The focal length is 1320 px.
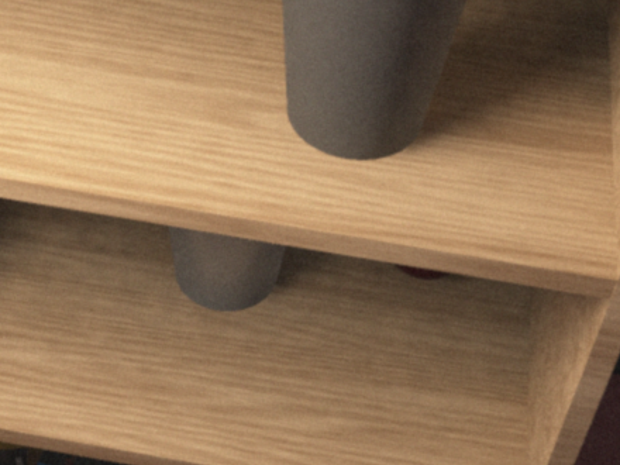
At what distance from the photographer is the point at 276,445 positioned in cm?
59.3

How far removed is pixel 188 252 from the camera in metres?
0.61

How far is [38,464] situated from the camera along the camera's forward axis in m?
0.75

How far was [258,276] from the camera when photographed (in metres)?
0.63

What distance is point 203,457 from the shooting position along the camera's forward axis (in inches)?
23.04

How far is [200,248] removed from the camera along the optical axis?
60.6 centimetres

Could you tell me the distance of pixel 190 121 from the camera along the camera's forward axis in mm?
498

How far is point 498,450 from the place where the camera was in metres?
0.60

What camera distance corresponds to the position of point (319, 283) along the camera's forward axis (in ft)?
2.17
